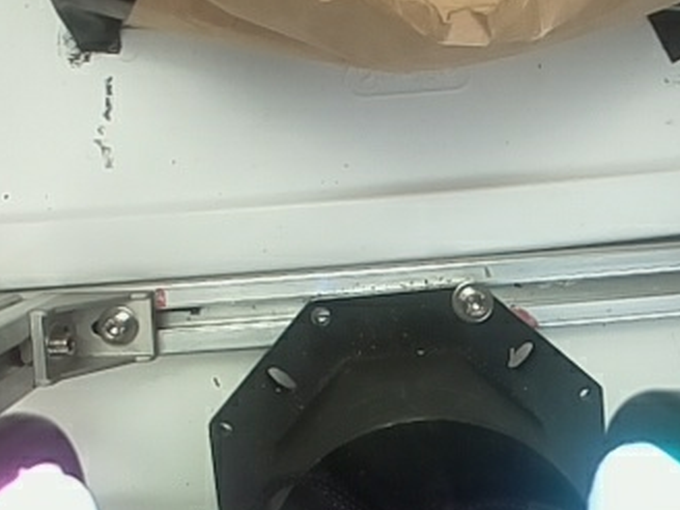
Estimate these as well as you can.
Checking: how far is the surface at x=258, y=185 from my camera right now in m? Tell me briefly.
Depth: 0.278 m.
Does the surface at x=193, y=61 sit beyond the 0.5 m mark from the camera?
no
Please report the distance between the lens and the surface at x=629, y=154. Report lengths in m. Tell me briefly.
Roughly 0.276 m.
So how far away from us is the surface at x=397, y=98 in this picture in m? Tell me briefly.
0.277 m from the camera.
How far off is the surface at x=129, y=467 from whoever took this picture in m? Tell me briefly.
About 0.282 m from the camera.
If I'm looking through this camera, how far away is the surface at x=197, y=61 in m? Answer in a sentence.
That's 0.277 m.
